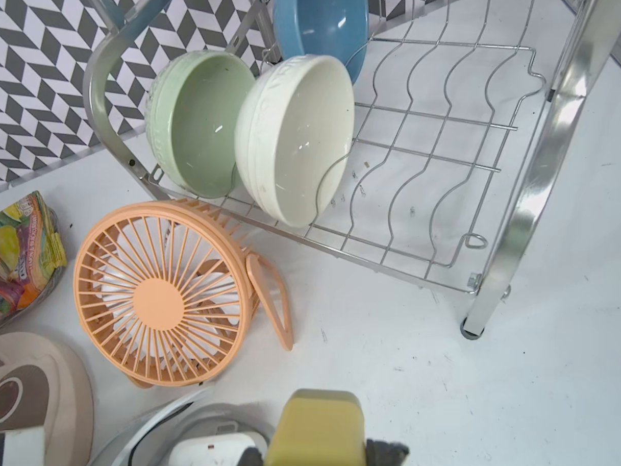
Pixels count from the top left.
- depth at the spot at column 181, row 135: 26.3 centimetres
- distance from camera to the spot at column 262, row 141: 21.8 centimetres
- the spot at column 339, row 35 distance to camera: 35.9 centimetres
